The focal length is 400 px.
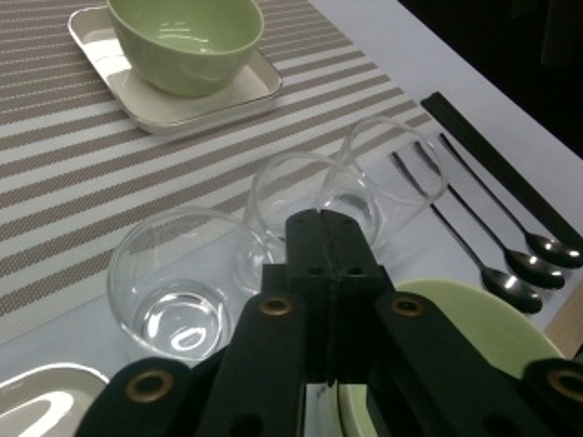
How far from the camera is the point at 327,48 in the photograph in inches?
18.15

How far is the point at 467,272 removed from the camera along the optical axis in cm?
33.9

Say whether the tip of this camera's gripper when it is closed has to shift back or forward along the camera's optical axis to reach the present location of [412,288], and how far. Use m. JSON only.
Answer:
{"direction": "forward", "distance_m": 0.099}

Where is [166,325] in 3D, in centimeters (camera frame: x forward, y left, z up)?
(23.5, 7.5, -6.4)

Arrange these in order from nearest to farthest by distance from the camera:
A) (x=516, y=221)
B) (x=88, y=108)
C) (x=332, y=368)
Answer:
(x=332, y=368), (x=88, y=108), (x=516, y=221)

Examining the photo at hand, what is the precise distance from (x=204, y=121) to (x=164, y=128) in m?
0.04

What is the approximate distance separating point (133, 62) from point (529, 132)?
0.47 metres

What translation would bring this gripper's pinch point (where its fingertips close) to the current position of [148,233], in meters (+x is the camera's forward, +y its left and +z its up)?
(0.066, 0.073, -0.001)

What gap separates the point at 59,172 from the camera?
0.27m

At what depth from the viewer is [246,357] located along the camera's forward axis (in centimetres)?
5.8

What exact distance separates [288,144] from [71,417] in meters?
0.26

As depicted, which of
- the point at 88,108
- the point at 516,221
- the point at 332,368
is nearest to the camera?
the point at 332,368

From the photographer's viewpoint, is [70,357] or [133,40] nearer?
[70,357]

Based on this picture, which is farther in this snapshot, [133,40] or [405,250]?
[405,250]

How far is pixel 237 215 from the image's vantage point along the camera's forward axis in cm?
29.5

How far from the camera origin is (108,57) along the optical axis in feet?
1.10

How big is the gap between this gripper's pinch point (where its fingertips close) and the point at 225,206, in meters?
0.19

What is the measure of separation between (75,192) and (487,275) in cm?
32.8

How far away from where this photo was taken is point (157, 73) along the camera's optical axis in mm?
297

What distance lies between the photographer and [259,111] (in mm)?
365

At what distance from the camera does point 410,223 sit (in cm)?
35.1

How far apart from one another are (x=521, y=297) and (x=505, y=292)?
1.3 centimetres

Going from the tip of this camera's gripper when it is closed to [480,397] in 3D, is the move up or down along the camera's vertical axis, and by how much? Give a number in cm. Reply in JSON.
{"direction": "down", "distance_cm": 1.7}

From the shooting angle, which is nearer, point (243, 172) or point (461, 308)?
point (461, 308)

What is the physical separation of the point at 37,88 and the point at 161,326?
0.22 m

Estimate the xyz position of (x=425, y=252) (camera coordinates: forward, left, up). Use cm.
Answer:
(33.7, -11.3, -2.9)

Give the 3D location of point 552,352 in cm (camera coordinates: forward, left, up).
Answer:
(20.6, -13.5, -6.9)
